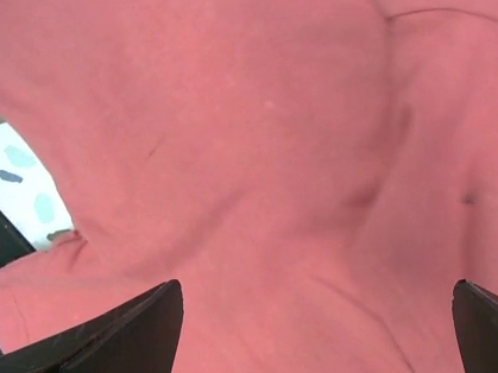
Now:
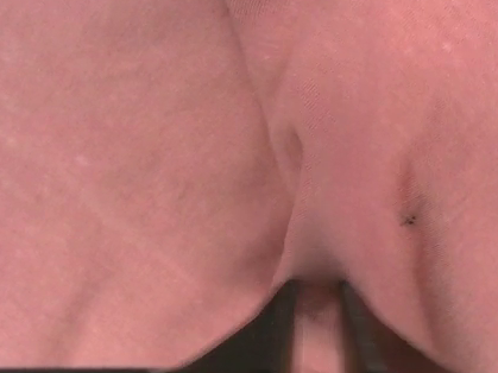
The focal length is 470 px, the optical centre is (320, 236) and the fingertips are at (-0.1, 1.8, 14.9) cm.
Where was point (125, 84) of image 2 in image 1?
[313, 64]
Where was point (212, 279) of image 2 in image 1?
[321, 207]
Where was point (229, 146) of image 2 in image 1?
[363, 117]
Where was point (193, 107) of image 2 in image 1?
[349, 87]
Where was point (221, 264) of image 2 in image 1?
[331, 196]
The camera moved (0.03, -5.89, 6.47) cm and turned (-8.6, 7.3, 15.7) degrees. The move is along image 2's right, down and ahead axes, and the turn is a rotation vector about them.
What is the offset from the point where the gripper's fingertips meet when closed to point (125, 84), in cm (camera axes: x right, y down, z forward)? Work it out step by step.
Match in image 1: (313, 64)
Lens distortion: small
Without the rotation = (313, 64) rotated by (8.6, -7.3, -15.7) degrees = (190, -6)
Disparity in y = -6 - 84 = -90 px
Pixels from centre = -6 - 236 = -242 px
Depth = (focal length · move down - pixels from centre · move ahead) / disparity = (470 · (-5.89) - (-242) · 6.47) / (-90) = (-2768.3 - (-1565.74)) / (-90) = -1202.56 / (-90) = 13.4 cm
Right of the camera = (x - centre x) · depth / focal length = (125 - 320) · 13.4 / 470 = -5.6 cm
Down from the camera = (y - centre y) · depth / focal length = (84 - 236) · 13.4 / 470 = -4.3 cm
From the fingertips = (right, down, depth) - fingertips = (-5.6, -4.3, 13.4) - (-0.1, 1.8, 14.9) = (-5.5, -6.1, -1.5) cm
Between the fingers? no
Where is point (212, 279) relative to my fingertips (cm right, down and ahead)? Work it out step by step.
Match in image 1: (321, 207)
Lens distortion: small
Without the rotation = (321, 207) rotated by (8.6, -7.3, -15.7) degrees = (243, 144)
Disparity in y = 144 - 279 = -135 px
Pixels from centre = 144 - 236 = -92 px
Depth = (focal length · move down - pixels from centre · move ahead) / disparity = (470 · (-5.89) - (-92) · 6.47) / (-135) = (-2768.3 - (-595.24)) / (-135) = -2173.06 / (-135) = 16.1 cm
Right of the camera = (x - centre x) · depth / focal length = (212 - 320) · 16.1 / 470 = -3.7 cm
Down from the camera = (y - centre y) · depth / focal length = (279 - 236) · 16.1 / 470 = 1.5 cm
From the fingertips = (right, down, depth) - fingertips = (-3.7, 1.5, 16.1) - (-0.1, 1.8, 14.9) = (-3.6, -0.3, 1.2) cm
Between the fingers? maybe
